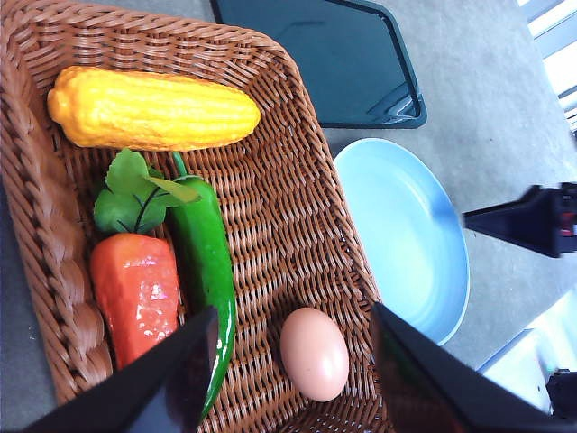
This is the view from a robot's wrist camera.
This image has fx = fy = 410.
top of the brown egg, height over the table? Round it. 5 cm
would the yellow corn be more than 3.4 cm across yep
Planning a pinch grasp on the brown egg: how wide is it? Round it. 4 cm
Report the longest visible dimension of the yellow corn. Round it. 13 cm
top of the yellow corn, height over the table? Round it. 6 cm
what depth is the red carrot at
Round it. 21 cm
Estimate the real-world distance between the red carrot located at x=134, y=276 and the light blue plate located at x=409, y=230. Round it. 30 cm
